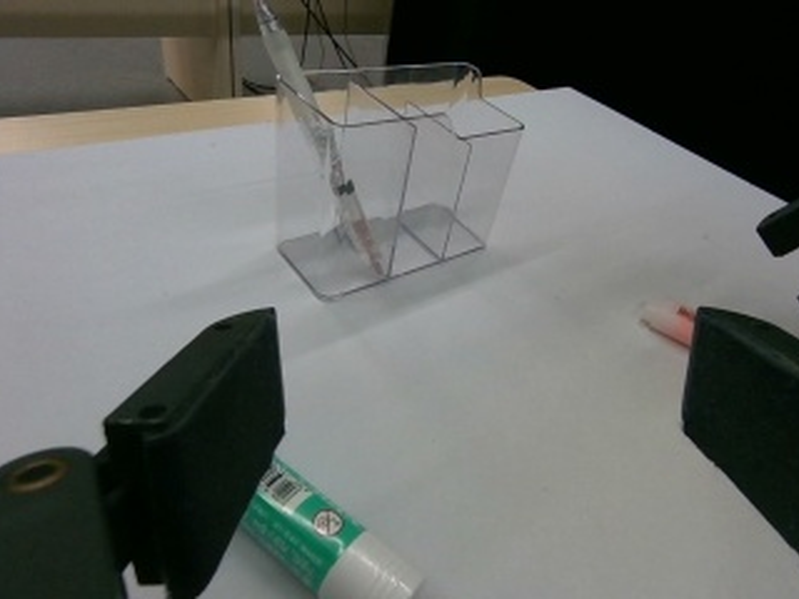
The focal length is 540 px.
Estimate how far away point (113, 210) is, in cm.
31.5
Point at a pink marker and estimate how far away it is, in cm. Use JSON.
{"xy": [667, 318], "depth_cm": 32.3}
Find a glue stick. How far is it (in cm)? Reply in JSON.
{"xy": [333, 555], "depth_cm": 16.9}
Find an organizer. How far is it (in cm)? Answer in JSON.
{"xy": [395, 146], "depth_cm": 25.2}
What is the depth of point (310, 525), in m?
0.174
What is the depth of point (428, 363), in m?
0.272
